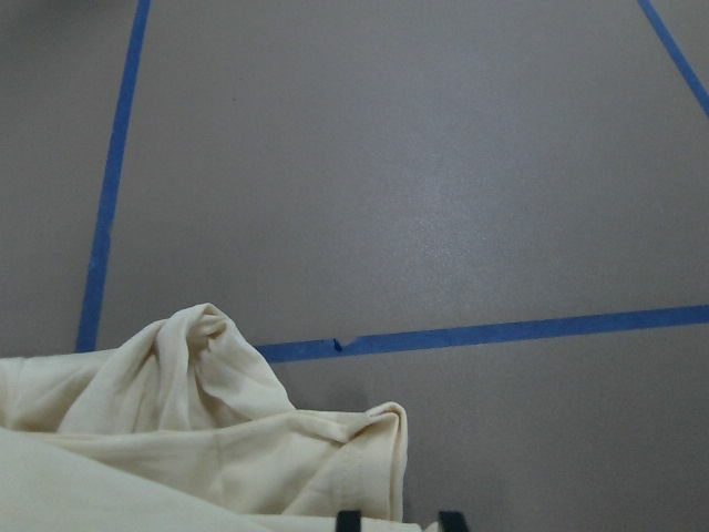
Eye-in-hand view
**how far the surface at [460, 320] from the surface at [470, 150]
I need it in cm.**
12.1 centimetres

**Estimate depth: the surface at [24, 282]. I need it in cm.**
27.9 centimetres

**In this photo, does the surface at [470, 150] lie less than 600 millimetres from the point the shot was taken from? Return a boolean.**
true

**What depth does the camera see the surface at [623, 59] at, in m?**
0.374 metres

